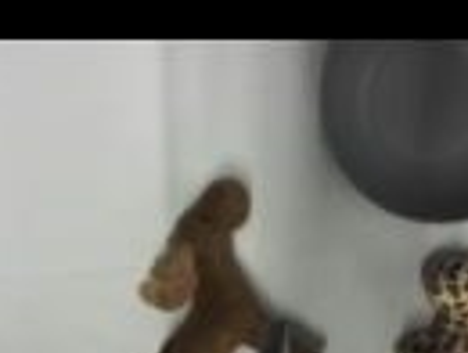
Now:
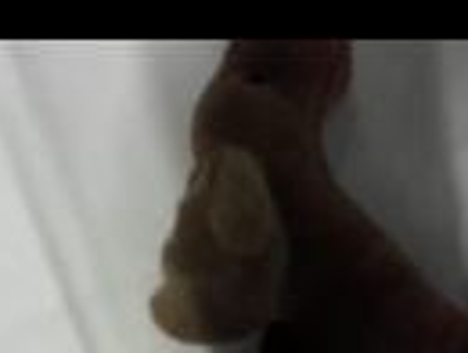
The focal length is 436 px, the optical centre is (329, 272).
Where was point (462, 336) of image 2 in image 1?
[243, 329]
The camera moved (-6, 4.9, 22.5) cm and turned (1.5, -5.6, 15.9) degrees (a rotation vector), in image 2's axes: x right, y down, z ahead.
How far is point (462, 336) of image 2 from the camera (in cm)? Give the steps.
Match in image 1: (243, 329)
Lens distortion: small
With the camera's turn undone = (243, 329) rotated by (-1.5, 5.6, -15.9) degrees = (306, 355)
Shift in x = 306 - 462 = -156 px
Pixels from centre = 306 - 329 = -23 px
Depth = (focal length · move right - pixels from centre · move ahead) / shift = (436 · (-6) - (-23) · 22.5) / (-156) = (-2616 - (-517.5)) / (-156) = -2098.5 / (-156) = 13.5 cm
